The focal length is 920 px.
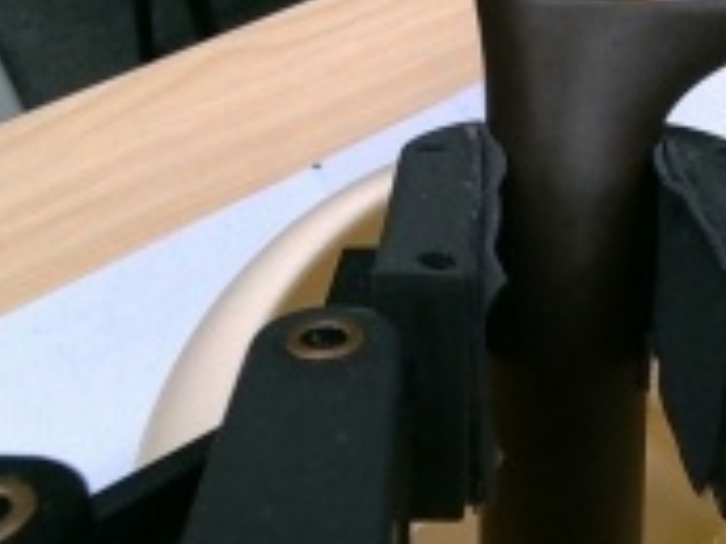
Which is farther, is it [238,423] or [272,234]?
[272,234]

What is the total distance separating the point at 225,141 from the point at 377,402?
242 millimetres

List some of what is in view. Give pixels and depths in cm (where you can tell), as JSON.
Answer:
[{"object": "dark brown comb", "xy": [605, 120], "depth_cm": 9.6}, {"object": "cream-coloured cup", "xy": [242, 309]}]

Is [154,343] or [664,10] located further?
[154,343]

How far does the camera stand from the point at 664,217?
3.75 inches

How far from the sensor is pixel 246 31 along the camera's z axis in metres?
0.334

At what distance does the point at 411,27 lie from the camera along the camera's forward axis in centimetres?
32.7

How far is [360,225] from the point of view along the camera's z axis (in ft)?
0.334

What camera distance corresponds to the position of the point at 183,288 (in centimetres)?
23.7

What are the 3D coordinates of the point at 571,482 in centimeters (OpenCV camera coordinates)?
(2.4, 2.4, 10.3)

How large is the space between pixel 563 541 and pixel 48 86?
1.367 meters

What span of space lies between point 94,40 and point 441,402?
4.737 ft

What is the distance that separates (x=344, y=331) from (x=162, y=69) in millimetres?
268

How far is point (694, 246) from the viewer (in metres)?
0.085

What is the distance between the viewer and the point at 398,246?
84 mm

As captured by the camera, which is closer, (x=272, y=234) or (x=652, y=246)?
(x=652, y=246)

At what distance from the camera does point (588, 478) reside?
0.103 metres

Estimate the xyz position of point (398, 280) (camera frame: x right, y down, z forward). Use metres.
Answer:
(0.003, 0.001, 0.079)
